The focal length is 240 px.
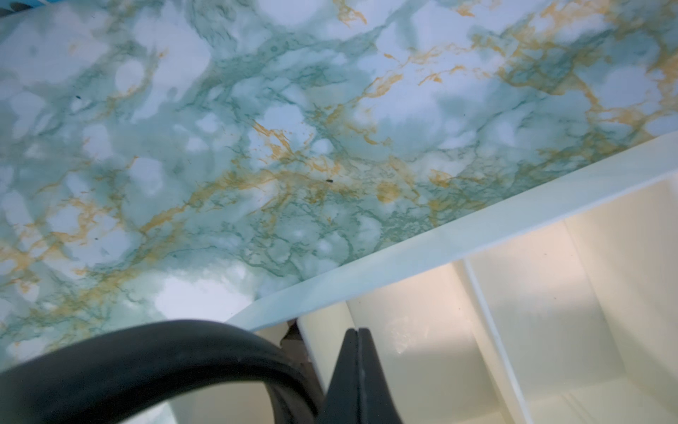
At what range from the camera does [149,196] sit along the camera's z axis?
0.189 meters

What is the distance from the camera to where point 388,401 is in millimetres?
63

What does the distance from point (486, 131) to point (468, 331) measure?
0.121 m

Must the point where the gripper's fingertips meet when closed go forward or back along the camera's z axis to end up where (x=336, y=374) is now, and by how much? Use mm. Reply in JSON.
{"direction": "back", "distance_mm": 27}

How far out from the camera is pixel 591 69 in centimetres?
14.5

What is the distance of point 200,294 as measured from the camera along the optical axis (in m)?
0.181

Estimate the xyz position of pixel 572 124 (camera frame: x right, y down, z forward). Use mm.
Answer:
(136, -47, 146)

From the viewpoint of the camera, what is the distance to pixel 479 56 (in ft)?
0.506

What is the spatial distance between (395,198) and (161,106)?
196 mm

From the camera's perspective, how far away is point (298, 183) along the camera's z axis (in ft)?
0.563

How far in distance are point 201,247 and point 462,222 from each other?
0.618ft

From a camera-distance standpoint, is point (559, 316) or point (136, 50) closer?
point (559, 316)

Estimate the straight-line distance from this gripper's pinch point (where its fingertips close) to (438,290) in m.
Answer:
0.083

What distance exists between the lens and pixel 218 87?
0.181 metres

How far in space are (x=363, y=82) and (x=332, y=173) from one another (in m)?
0.063

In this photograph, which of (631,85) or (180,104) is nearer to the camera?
(631,85)

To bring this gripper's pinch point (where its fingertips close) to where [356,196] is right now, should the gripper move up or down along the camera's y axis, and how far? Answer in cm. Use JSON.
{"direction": "up", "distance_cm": 5.8}

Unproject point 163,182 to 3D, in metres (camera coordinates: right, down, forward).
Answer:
(-0.149, -0.019, 0.187)

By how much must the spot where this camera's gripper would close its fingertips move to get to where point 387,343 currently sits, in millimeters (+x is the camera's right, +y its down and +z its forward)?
(23, 35, 66)

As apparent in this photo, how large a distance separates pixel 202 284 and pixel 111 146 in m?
0.132

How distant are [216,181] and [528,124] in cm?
21.9

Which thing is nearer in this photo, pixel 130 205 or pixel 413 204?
pixel 413 204

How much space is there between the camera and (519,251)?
149 mm

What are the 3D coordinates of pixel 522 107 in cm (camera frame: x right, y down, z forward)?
(10.8, -5.9, 15.1)

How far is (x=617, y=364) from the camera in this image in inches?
5.50
